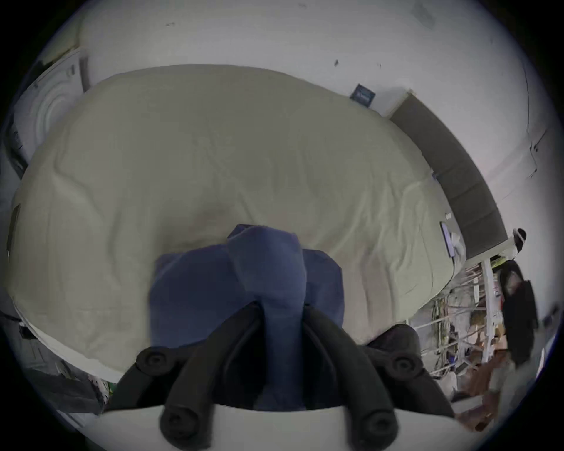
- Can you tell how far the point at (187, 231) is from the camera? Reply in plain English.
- 7.9 inches or so.
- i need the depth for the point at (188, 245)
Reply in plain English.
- 7.6 inches, roughly.
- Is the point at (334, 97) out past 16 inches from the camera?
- yes
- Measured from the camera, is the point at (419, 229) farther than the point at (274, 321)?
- yes
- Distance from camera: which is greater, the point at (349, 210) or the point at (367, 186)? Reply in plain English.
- That's the point at (367, 186).
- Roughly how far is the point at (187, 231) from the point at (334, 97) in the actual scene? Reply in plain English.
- I'd say 37.2 inches.
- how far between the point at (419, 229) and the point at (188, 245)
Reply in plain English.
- Just about 23.3 inches.
